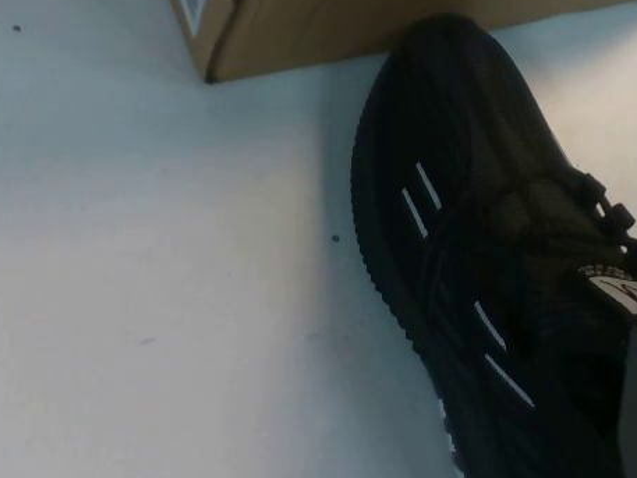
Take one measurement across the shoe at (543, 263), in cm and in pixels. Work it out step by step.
True span ≈ 10.2 cm
Edge pixels: (401, 323), (626, 230)
Span in pixels = sqrt((626 - 401)^2 + (323 - 230)^2) = 243 px
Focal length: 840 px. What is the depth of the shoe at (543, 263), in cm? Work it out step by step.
Depth = focal length * true span / span in pixels = 840 * 10.2 / 243 = 35.3 cm
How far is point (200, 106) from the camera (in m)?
0.382
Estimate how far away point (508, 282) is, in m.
0.324
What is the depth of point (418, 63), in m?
0.380
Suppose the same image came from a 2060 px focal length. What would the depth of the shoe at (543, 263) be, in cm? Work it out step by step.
Depth = focal length * true span / span in pixels = 2060 * 10.2 / 243 = 86.5 cm
